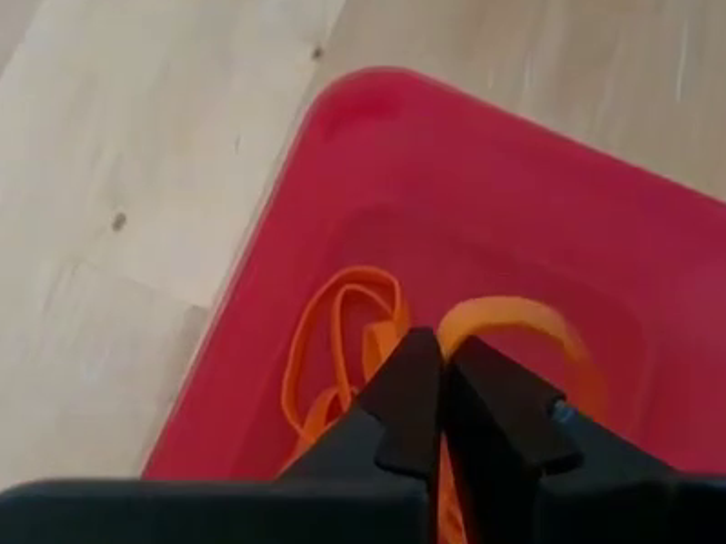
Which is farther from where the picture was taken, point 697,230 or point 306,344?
point 306,344

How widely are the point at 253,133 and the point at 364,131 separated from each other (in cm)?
5.9

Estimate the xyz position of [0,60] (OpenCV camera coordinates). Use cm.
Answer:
(-11.9, -6.9, 19.3)

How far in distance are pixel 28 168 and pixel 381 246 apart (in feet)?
0.375

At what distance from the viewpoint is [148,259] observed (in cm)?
18.5

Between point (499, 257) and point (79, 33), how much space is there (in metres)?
0.158

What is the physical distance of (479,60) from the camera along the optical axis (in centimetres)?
20.1

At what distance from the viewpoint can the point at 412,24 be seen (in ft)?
0.665

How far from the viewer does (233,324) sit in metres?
0.182

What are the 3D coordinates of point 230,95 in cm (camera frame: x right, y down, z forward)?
(-4.4, -5.8, 19.5)

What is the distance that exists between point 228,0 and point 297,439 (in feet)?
0.482

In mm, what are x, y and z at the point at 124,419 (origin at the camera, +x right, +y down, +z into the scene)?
(-70, 43, 176)

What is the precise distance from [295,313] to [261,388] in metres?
0.024

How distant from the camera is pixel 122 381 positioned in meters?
0.178

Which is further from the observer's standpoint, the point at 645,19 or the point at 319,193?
the point at 645,19

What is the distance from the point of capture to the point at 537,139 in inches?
5.05

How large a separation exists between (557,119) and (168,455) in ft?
0.539

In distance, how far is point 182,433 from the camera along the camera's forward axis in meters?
0.175

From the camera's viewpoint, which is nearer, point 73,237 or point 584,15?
point 73,237

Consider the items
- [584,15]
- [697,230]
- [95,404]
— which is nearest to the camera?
[697,230]

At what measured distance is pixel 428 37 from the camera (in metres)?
0.202

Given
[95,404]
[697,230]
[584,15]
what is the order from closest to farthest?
[697,230] → [95,404] → [584,15]

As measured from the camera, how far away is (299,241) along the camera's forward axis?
0.186 m
